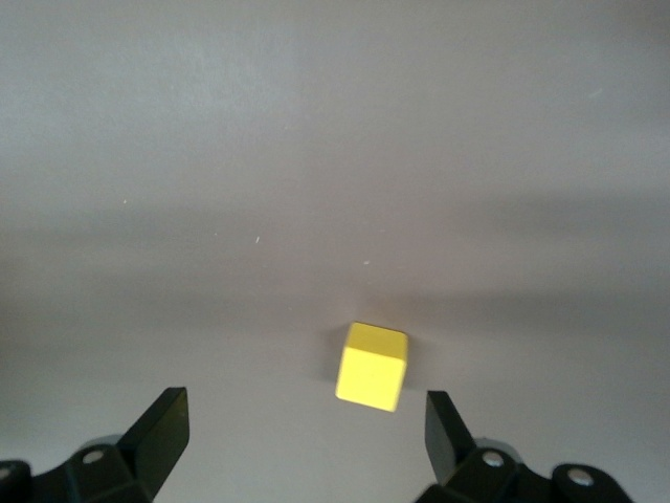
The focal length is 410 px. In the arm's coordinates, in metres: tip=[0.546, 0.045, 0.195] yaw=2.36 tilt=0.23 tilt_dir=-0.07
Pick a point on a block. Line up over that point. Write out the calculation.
Block: at (372, 367)
Going straight down, the gripper lands at: (362, 263)
Gap right in the image ≈ 0.013 m
Gap up in the image ≈ -0.070 m
Image right, in the arm's axes = (cos(yaw), sin(yaw)) = (cos(2.36), sin(2.36)) = (-0.710, 0.704)
Image up, in the arm's axes = (-sin(yaw), cos(yaw)) = (-0.704, -0.710)
Move = gap right · image right + gap up · image up = 0.013 · (-0.710, 0.704) + (-0.070) · (-0.704, -0.710) = (0.040, 0.059) m
New position = tip + move = (0.546, 0.045) + (0.040, 0.059) = (0.586, 0.104) m
Distance to move = √(0.040² + 0.059²) = 0.071 m
Lined up before moving (within 0.02 m)? 0.071 ≥ 0.02, so no
